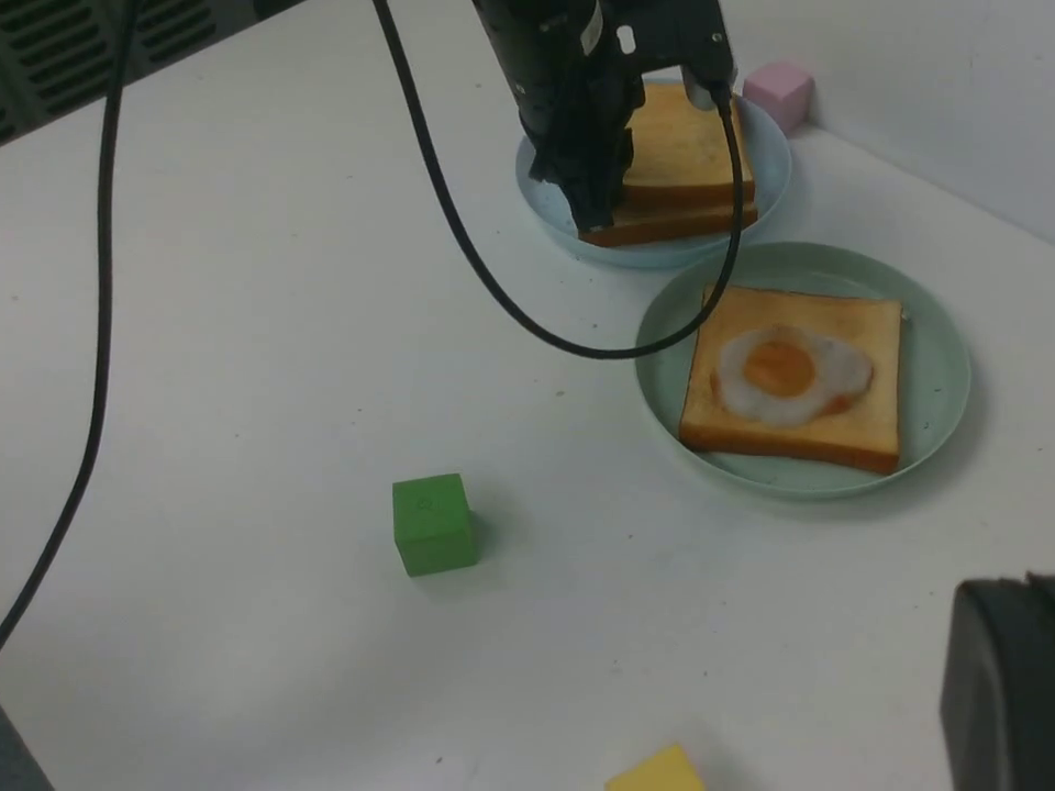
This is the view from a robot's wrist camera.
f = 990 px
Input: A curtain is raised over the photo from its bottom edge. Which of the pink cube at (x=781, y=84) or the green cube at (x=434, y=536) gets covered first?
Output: The green cube.
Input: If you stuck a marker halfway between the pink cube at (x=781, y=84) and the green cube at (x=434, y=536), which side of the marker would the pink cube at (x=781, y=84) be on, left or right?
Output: Right.
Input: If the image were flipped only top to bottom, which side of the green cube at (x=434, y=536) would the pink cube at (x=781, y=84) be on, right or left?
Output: Right.
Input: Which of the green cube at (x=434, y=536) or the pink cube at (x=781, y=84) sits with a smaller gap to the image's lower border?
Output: The green cube.
